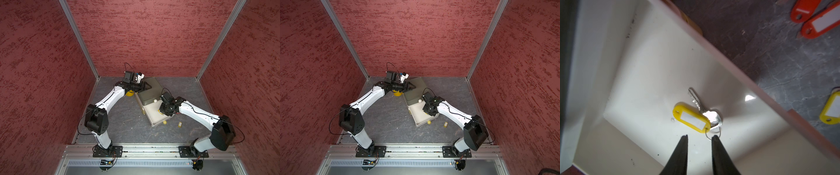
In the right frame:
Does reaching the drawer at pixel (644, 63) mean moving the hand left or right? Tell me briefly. My answer: left.
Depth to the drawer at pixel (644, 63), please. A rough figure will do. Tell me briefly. Roughly 0.11 meters from the viewpoint.
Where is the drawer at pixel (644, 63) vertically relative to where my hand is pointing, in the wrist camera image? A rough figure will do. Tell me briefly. About 0.06 meters up.
